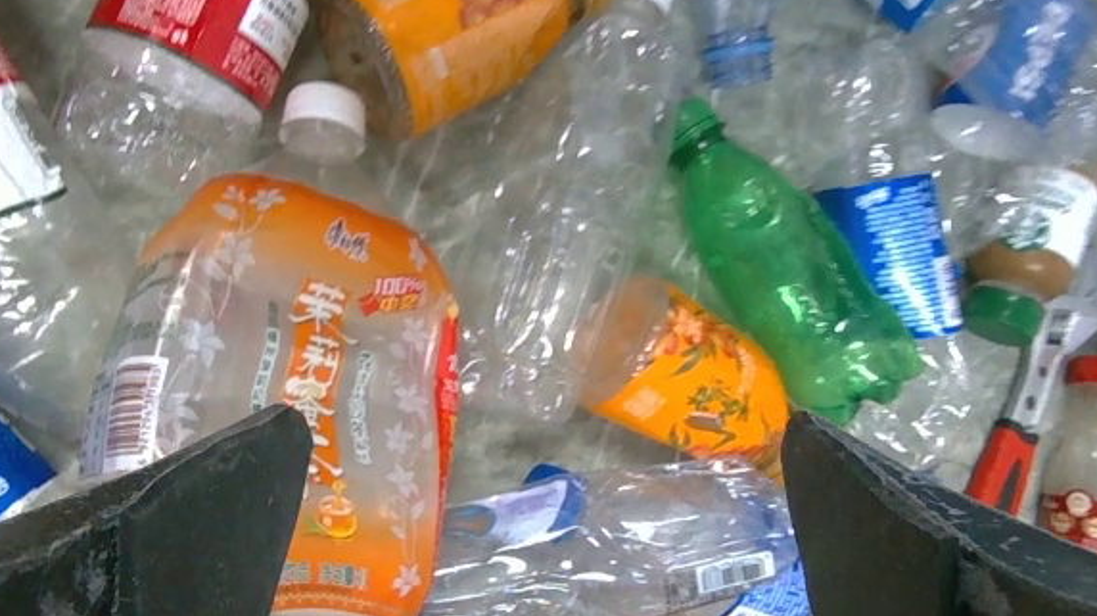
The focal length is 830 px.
> Turning the picture a quarter turn clockwise, is the orange bottle at x=443, y=25 then below or above the green bottle at x=794, y=286?
above
> In OpenGL-style texture coordinates with v = 0 at the bottom of the image, which has the smaller v, the green bottle at x=794, y=286 or the orange bottle at x=443, y=25?
the green bottle
> If things can only be pushed rightward in the camera's view, which of the green bottle at x=794, y=286 or the orange bottle at x=443, y=25 should be pushed to widen the gap between them?
the green bottle
